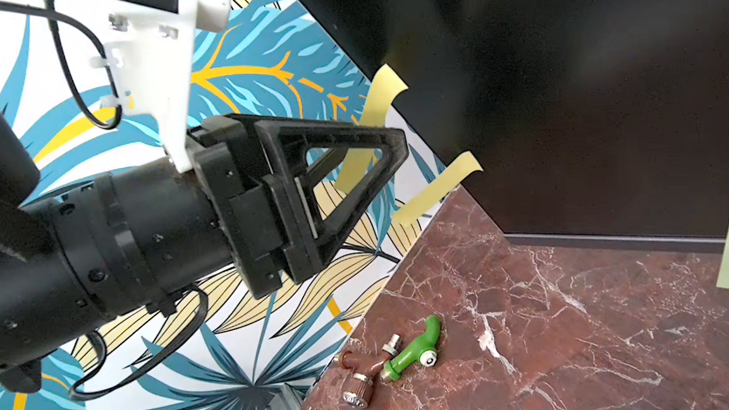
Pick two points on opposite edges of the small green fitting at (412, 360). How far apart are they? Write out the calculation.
Actual size ≈ 9.2 cm
Edges: (394, 380), (441, 330)
Apparent size = sqrt((441 - 394)^2 + (380 - 330)^2) = 69 px
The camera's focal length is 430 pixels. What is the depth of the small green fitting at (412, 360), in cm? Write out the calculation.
Distance from the camera = focal length * actual size / apparent size = 430 * 9.2 / 69 = 57.3 cm
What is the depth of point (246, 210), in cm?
17.9
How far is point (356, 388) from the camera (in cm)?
60.1
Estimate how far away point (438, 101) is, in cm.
25.3
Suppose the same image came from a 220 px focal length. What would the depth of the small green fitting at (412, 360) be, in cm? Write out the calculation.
Distance from the camera = focal length * actual size / apparent size = 220 * 9.2 / 69 = 29.3 cm
